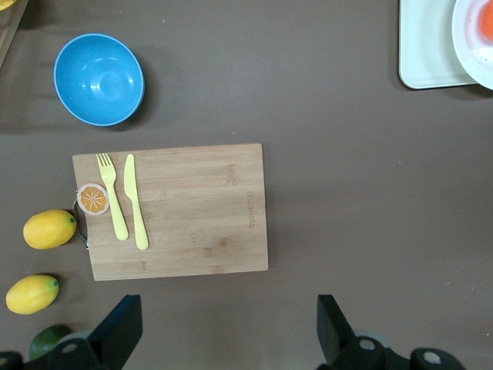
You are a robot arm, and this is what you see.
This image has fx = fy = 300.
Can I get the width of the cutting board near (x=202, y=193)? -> That'd be about 32.2 centimeters.
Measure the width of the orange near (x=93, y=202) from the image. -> Maybe 5.5 centimeters.
